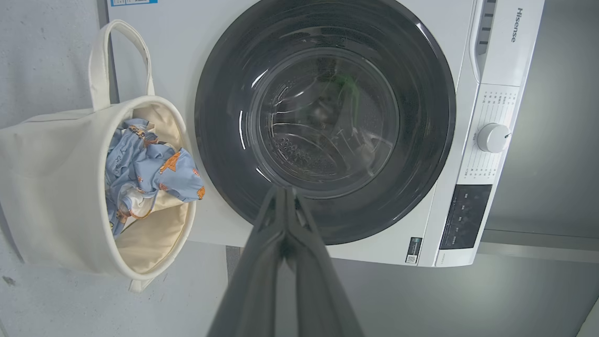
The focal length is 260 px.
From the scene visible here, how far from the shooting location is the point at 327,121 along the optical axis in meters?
0.530

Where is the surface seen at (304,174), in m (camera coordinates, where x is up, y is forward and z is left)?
(-0.013, 0.548, -0.010)

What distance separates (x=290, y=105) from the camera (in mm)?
510

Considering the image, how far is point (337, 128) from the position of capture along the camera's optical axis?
1.752 feet

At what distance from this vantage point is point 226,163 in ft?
1.686

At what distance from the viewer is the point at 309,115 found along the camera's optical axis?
507 millimetres

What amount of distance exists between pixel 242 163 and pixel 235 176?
3.1 centimetres

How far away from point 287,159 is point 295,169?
27 millimetres

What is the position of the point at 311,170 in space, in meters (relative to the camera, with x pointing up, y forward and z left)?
(-0.004, 0.549, -0.024)

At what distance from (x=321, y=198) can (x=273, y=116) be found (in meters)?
0.194

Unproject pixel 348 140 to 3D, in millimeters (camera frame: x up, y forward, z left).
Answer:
(58, 533, -100)

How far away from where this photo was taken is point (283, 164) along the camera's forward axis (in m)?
0.542

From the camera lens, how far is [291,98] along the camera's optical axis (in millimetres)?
505

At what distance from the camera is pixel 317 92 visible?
498 millimetres

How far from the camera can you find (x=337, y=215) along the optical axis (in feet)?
1.707
